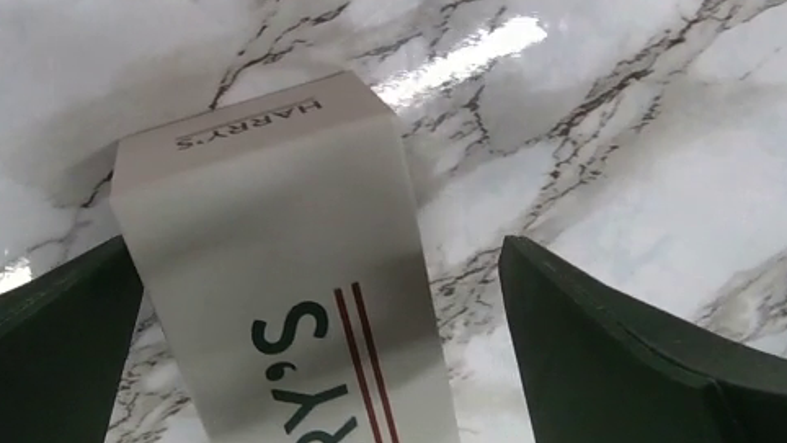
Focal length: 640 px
Please report the left/right offset of the slim white box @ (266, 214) from the gripper. Give it in millimeters. Answer in a sentence.
Answer: To be in line with the slim white box, the fingertips should slide 10 mm to the left.
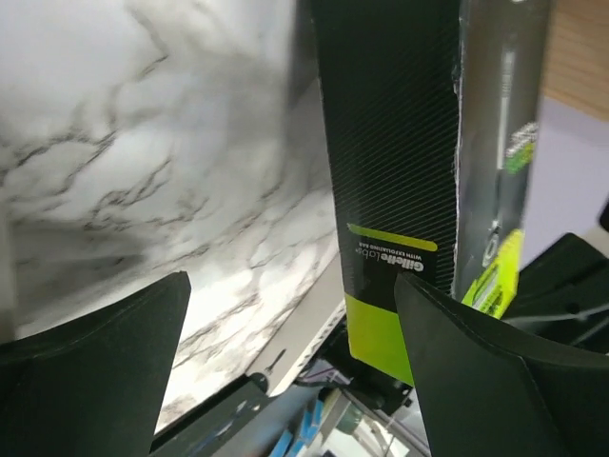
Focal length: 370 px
Please report the left/right offset of the box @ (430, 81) from the gripper. Give it in millimeters. Answer in a sentence.
Answer: To be in line with the box, the fingertips should slide 43 mm to the right.
